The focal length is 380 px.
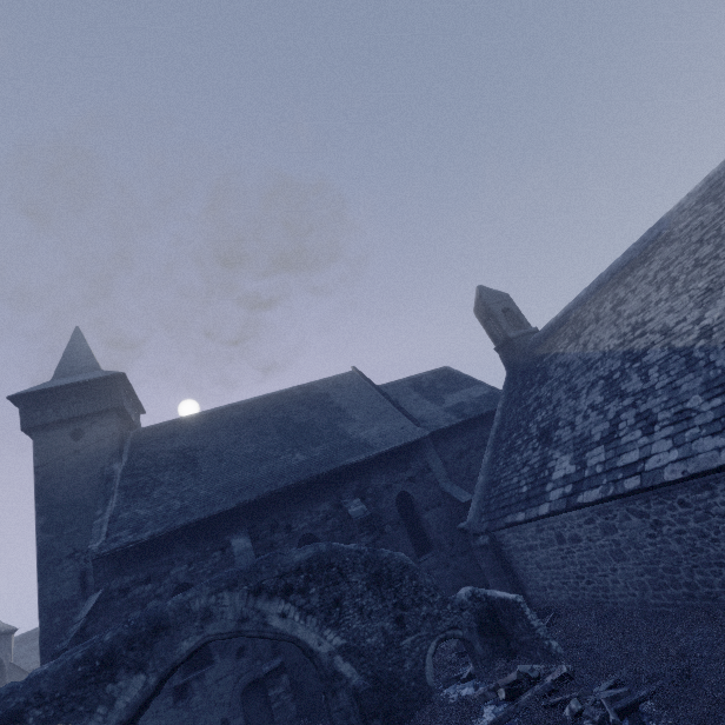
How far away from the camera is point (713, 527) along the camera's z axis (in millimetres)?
7059

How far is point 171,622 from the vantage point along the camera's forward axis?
347 inches

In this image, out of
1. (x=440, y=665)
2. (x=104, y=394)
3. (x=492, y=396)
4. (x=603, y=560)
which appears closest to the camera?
(x=603, y=560)

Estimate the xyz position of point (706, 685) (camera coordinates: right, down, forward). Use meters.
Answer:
(5.67, 5.34, 6.14)

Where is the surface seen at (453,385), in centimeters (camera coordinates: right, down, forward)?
(544, 141, 2240)

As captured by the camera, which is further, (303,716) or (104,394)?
(104,394)

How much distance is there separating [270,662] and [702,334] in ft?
46.8

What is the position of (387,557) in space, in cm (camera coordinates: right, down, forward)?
(69, 533, 1024)

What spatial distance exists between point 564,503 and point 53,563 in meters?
17.8

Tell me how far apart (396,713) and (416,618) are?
1.92 m

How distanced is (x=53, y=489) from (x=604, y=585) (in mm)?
19620

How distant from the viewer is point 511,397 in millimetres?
16794

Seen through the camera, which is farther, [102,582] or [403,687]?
[102,582]

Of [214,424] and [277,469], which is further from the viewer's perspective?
[214,424]

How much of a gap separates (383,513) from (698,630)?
33.0 ft

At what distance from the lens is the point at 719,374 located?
742cm

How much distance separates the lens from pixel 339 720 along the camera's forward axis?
8447 mm

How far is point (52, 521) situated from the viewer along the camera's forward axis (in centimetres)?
1476

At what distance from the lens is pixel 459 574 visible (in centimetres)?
1482

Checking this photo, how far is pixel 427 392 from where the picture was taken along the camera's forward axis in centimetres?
2180

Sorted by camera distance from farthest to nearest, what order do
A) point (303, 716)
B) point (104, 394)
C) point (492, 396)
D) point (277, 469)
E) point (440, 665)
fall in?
point (492, 396)
point (104, 394)
point (277, 469)
point (303, 716)
point (440, 665)

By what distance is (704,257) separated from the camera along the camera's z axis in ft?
30.9

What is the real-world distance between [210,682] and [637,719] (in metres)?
11.5
